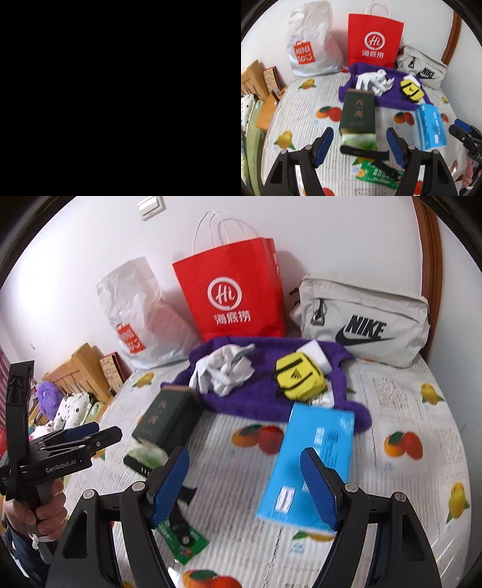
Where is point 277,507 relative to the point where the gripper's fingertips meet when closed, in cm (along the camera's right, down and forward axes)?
(3.1, 7.0, 3.4)

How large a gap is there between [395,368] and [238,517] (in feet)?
1.443

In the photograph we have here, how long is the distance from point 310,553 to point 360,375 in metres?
0.332

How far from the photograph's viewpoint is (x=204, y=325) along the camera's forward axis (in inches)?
18.44

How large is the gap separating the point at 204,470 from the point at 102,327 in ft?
2.809

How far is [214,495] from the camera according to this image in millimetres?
239

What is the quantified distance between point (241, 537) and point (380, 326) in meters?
0.449

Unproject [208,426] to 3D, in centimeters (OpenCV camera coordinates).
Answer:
(-6.5, 4.7, 32.8)

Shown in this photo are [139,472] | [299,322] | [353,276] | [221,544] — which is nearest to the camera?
[221,544]

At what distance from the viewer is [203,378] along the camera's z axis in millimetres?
375

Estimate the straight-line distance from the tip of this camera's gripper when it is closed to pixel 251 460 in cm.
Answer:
14.9

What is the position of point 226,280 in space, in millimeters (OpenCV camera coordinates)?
(-40, -268, 349)

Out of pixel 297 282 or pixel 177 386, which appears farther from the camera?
pixel 297 282

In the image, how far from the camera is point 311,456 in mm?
102

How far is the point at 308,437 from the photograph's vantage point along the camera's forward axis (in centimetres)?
20.6

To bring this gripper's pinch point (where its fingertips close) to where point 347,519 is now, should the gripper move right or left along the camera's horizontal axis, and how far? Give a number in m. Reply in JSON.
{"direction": "right", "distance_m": 0.039}

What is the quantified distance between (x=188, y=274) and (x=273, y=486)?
46.0 cm

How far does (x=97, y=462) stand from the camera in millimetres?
317

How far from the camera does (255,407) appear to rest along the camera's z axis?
292mm

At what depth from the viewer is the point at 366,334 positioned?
315 mm

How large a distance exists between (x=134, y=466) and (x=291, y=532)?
25.2cm

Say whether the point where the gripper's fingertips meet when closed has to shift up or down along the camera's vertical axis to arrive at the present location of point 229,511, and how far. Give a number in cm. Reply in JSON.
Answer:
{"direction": "down", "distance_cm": 11.3}

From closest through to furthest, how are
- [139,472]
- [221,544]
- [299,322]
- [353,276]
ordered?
[221,544]
[139,472]
[353,276]
[299,322]

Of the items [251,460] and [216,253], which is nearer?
[251,460]

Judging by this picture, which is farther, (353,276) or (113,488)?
(353,276)

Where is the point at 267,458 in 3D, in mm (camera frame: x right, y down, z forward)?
(33, 86, 264)

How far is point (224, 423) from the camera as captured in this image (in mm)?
326
